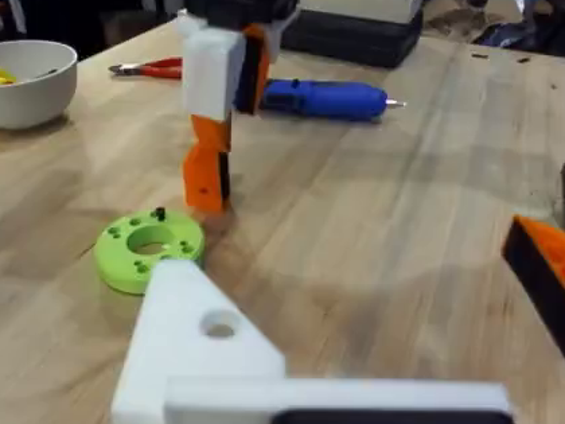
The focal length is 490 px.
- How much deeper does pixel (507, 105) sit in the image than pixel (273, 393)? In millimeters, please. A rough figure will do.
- 581 mm
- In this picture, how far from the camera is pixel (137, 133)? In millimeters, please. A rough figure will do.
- 592 mm
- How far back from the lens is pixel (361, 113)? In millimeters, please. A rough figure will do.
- 613 mm
